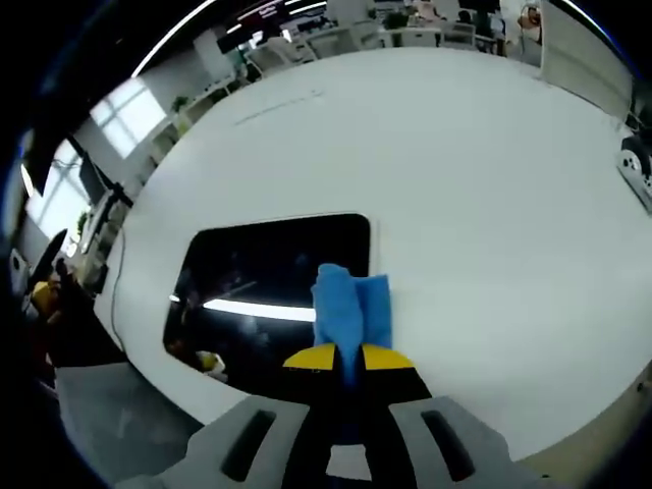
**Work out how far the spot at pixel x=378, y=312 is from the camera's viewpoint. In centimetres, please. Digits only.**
11.4

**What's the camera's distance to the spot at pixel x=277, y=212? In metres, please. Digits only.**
0.216

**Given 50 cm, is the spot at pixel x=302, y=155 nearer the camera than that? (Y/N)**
Y

